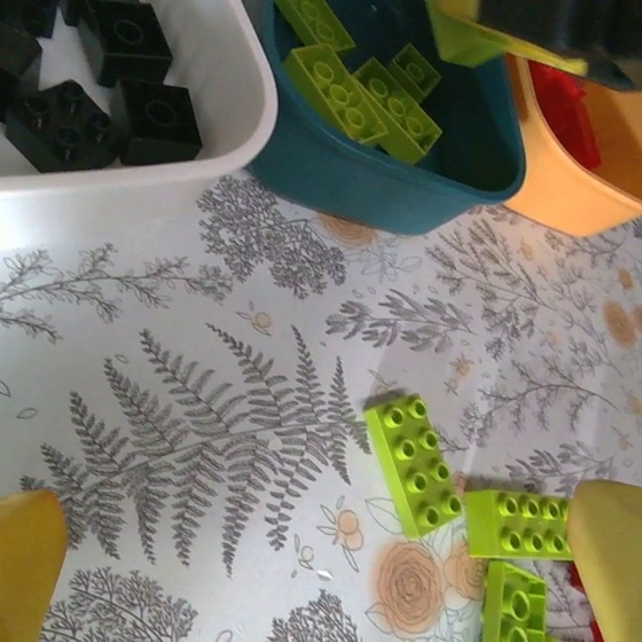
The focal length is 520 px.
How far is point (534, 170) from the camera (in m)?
0.34
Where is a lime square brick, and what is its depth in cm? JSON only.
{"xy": [317, 70], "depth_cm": 29.8}
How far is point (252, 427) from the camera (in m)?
0.23
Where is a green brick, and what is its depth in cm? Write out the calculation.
Pixel: (415, 468)
Opposite edges: (391, 402), (435, 527)
Span in the image = √((435 - 391)² + (527 - 402)²) = 133 px
Physical span ≈ 6.1 cm
Distance from the camera = focal length × physical span / span in the image = 520 × 6.1 / 133 = 23.8 cm
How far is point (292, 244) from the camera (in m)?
0.27
